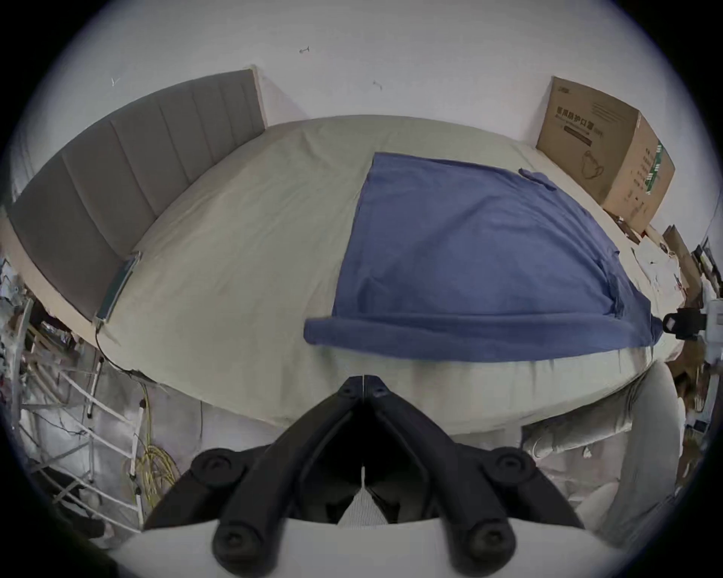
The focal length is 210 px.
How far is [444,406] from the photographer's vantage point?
6.03 inches

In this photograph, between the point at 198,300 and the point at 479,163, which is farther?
the point at 479,163

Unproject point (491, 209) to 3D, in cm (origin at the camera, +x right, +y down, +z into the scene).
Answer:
(22.7, -14.2, 31.4)

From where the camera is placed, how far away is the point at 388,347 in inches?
7.06

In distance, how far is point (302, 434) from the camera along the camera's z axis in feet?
0.201

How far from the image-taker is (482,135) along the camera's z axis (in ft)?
2.228

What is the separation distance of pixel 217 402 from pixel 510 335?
0.292 metres

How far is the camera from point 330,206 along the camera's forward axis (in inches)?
12.31

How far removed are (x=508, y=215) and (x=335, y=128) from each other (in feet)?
2.203

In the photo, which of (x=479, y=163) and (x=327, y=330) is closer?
(x=327, y=330)

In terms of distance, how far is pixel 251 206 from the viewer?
33.3cm

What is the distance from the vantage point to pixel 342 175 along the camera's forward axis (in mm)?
377

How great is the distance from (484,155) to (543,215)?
30.2 cm

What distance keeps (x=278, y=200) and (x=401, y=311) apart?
0.944 ft

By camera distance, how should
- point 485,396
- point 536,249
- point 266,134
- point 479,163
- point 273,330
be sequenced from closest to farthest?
point 485,396
point 273,330
point 536,249
point 479,163
point 266,134

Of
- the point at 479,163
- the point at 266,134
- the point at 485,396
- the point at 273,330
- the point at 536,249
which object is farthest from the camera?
the point at 266,134

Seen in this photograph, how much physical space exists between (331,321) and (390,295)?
6.4 cm

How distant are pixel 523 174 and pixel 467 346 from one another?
576 mm

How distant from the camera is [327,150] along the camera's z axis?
0.475m

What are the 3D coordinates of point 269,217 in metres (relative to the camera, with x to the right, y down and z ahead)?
(-0.145, -0.114, 0.304)

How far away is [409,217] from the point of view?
0.291 meters

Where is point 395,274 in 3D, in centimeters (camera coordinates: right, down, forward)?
(3.6, -1.7, 22.9)

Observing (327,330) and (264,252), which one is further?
(264,252)
